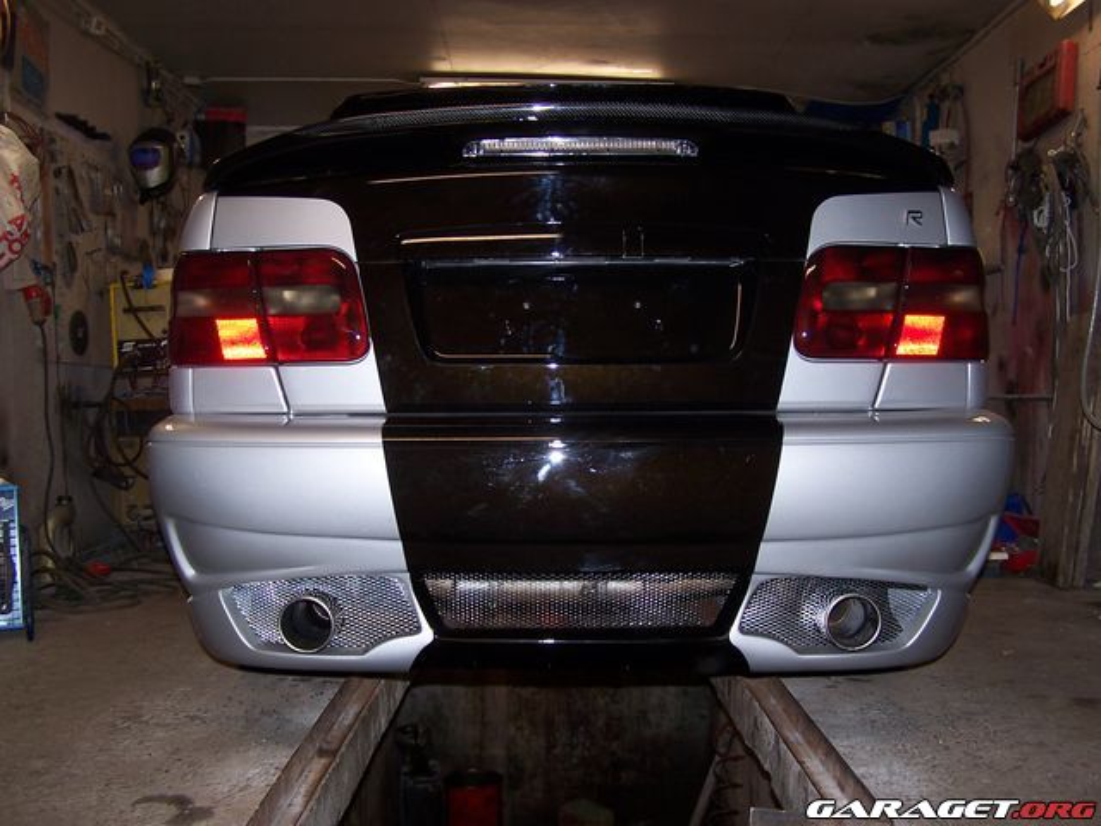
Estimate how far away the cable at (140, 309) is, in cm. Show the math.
Opposite edges: (122, 271), (154, 339)
Physical size ~ 30.2 cm
Apparent size = sqrt((154 - 122)**2 + (339 - 271)**2) = 75 px
Focal length ~ 1210 px
Depth = focal length * physical size / apparent size = 1210 * 30.2 / 75 = 487.2 cm
